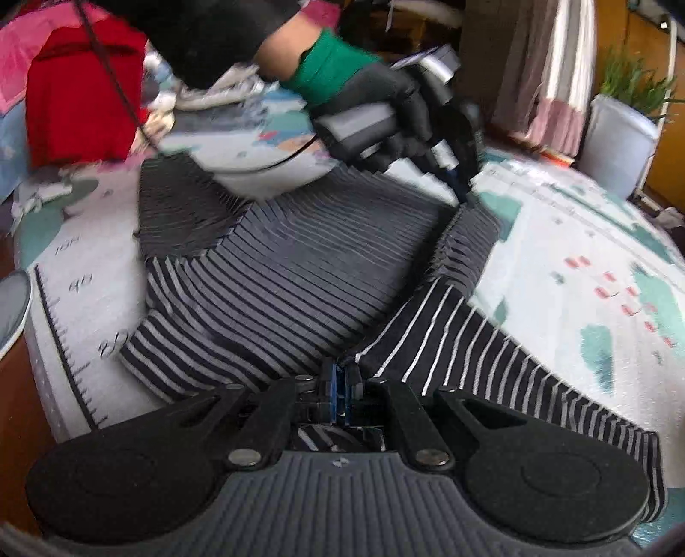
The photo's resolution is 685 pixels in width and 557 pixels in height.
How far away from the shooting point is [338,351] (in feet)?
0.76

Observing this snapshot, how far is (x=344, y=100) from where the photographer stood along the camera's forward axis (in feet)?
0.80

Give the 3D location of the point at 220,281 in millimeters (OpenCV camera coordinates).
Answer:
(-105, -7, 274)

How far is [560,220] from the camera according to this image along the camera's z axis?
491 millimetres

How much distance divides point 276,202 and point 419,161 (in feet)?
0.58

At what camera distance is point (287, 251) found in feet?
1.03

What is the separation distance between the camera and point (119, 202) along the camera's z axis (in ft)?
1.31

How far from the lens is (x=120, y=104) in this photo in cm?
45.3

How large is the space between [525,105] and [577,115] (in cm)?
28.1

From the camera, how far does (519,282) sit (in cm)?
32.0

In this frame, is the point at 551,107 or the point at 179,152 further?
the point at 551,107

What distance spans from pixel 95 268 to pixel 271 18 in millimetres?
311

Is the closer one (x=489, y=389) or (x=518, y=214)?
(x=489, y=389)

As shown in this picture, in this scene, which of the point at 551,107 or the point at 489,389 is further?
the point at 551,107

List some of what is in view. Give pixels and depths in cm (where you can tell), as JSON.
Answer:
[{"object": "sleeve", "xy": [492, 355], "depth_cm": 22.3}, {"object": "patterned play mat", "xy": [577, 257], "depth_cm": 39.3}, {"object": "white plant pot", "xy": [620, 146]}]

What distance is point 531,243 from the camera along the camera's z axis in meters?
0.40

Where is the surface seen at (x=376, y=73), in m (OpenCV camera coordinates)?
(0.034, -0.191, 0.235)

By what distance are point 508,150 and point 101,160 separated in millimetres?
1147
